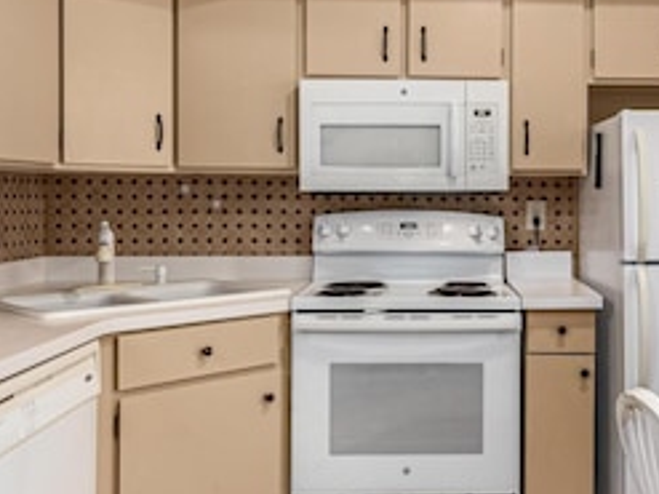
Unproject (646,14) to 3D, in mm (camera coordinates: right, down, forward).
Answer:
(1175, -862, 2867)

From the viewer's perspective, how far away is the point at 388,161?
2952 mm

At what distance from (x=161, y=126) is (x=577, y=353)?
1630mm

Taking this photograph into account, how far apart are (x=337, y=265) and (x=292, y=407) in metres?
0.67

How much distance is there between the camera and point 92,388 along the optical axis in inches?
91.3

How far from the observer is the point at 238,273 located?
3.33m

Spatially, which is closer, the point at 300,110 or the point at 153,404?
the point at 153,404

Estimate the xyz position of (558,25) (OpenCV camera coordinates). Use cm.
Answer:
(85, -82, 290)

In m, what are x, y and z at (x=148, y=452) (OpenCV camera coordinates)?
(-0.49, 0.57, 2.50)

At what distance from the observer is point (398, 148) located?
9.65 feet

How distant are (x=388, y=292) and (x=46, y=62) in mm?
1314

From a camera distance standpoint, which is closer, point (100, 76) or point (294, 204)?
point (100, 76)

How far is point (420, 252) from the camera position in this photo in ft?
10.5

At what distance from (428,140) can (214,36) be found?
0.84 metres

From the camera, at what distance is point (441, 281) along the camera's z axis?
10.4 feet

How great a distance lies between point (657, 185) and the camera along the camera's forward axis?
2.47 metres

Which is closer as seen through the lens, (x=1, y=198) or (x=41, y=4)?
(x=41, y=4)

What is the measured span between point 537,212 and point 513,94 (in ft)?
1.75

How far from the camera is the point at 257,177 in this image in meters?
3.30

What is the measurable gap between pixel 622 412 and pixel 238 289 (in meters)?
1.82

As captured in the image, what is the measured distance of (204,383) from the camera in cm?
260
